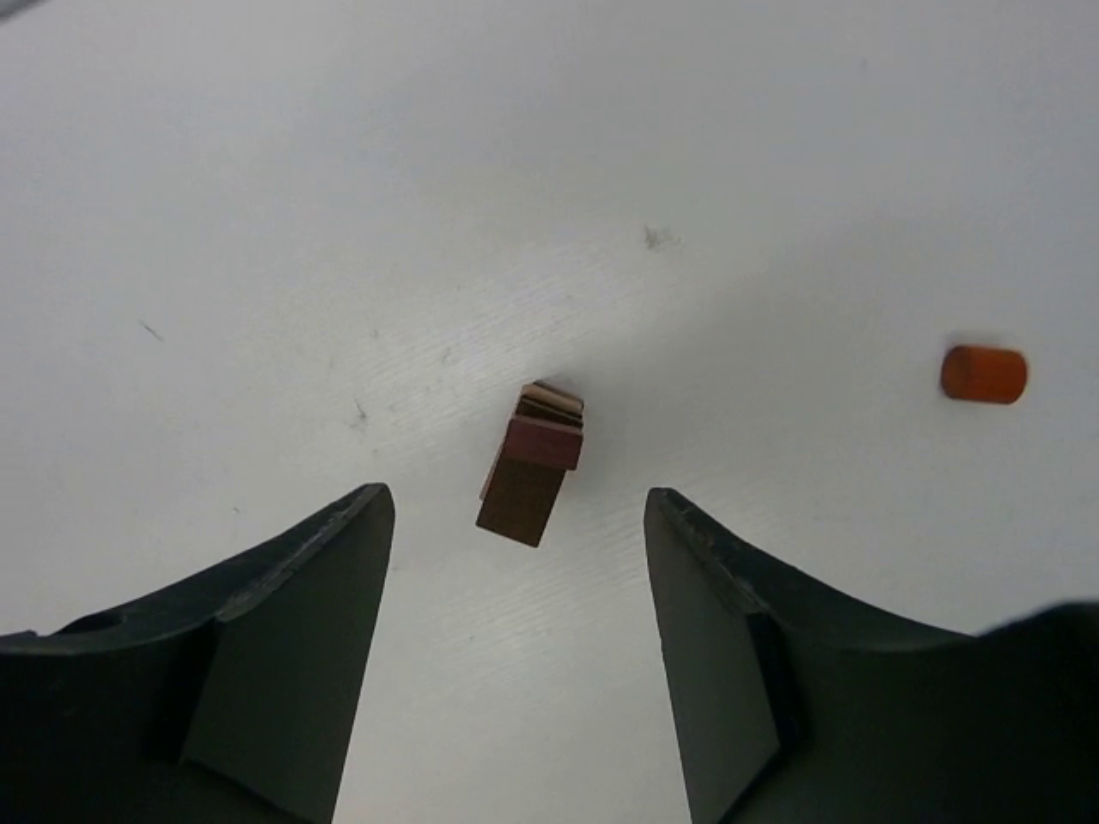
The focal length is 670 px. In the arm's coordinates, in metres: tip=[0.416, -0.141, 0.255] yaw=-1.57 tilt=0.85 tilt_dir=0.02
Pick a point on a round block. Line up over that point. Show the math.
Round block: pixel (979, 373)
Where the gripper would land: (535, 458)
Gap right in the image: about 0.223 m
Gap up in the image: about 0.039 m
Image right, in the arm's axes = (cos(yaw), sin(yaw)) = (cos(-1.57), sin(-1.57)) = (0.001, -1.000)
Image up, in the arm's axes = (-sin(yaw), cos(yaw)) = (1.000, 0.001)
Move = gap right * image right + gap up * image up = 0.223 * (0.001, -1.000) + 0.039 * (1.000, 0.001) = (0.039, -0.223) m
Goal = tip + move = (0.416, -0.141) + (0.039, -0.223) = (0.455, -0.364) m
Distance to move = sqrt(0.039^2 + (-0.223)^2) = 0.226 m
Lined up already (within 0.02 m)? 0.226 >= 0.02, so no
